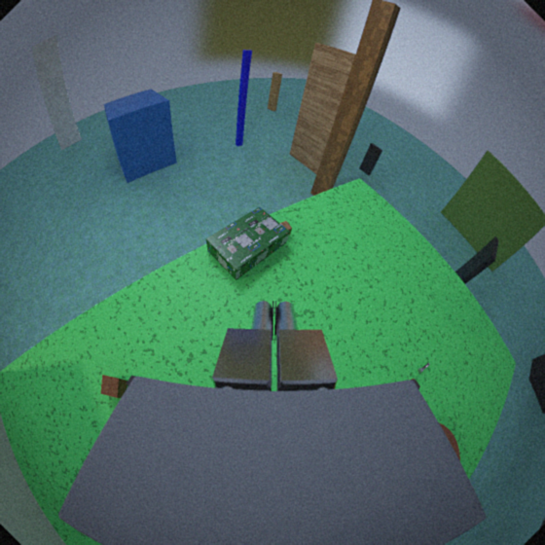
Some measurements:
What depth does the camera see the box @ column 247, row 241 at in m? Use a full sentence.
Along the camera's viewing axis, the box @ column 247, row 241 is 0.381 m out.
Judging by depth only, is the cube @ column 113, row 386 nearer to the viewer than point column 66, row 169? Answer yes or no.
yes
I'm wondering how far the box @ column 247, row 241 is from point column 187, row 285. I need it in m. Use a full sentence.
Going straight from point column 187, row 285 to the box @ column 247, row 241 covers 0.125 m.
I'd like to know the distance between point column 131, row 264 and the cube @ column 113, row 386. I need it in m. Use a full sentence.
The distance separating point column 131, row 264 and the cube @ column 113, row 386 is roughly 1.104 m.
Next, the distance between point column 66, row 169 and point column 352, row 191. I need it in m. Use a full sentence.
The direct distance between point column 66, row 169 and point column 352, row 191 works out to 2.686 m.
